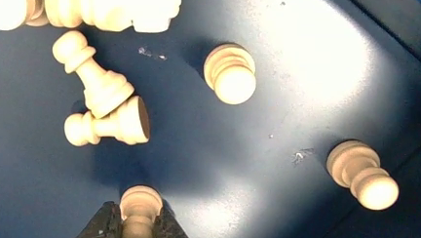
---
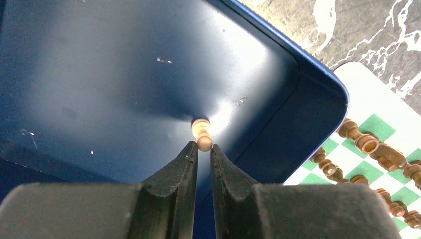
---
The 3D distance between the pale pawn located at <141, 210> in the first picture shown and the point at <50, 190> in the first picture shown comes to 3.9 cm.
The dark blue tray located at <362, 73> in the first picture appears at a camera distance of 14.7 cm.
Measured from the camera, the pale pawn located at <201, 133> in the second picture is 15.1 cm away.
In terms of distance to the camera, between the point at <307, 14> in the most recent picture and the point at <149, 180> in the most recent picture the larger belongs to the point at <307, 14> in the most recent picture.
